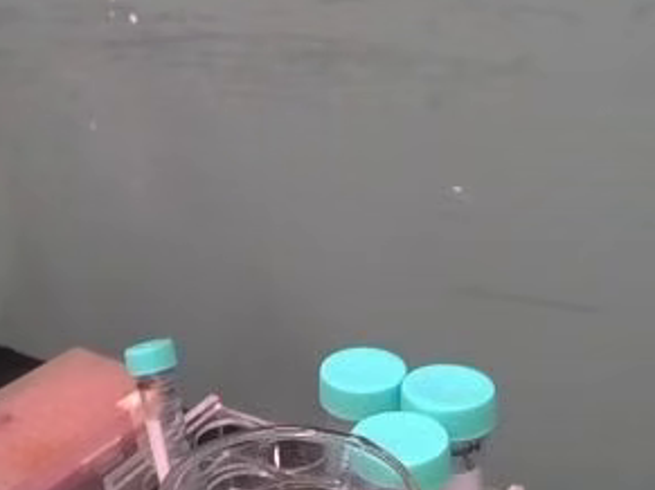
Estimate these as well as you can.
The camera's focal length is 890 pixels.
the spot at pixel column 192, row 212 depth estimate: 884 millimetres
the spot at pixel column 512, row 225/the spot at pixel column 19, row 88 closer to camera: the spot at pixel column 512, row 225
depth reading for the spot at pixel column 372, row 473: 150 millimetres
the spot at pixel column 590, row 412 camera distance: 735 millimetres
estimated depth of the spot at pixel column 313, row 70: 744 millimetres
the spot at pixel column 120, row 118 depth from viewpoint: 885 millimetres
